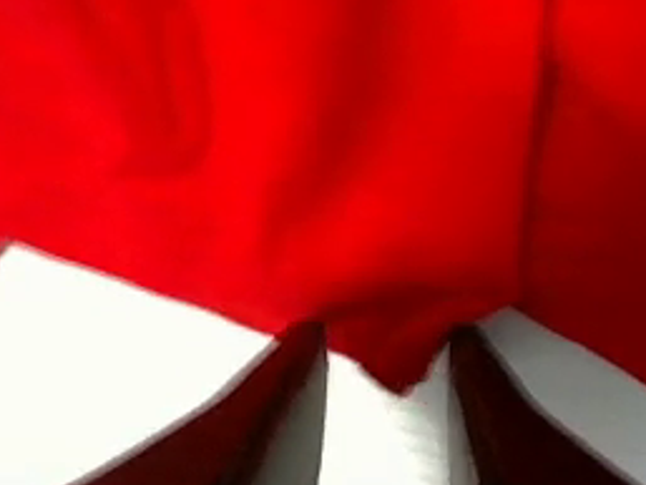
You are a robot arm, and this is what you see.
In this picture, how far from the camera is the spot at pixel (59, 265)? approximately 19.4 cm
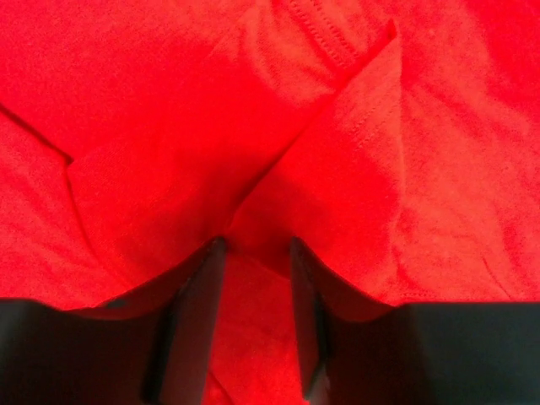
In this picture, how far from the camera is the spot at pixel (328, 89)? approximately 13.7 cm
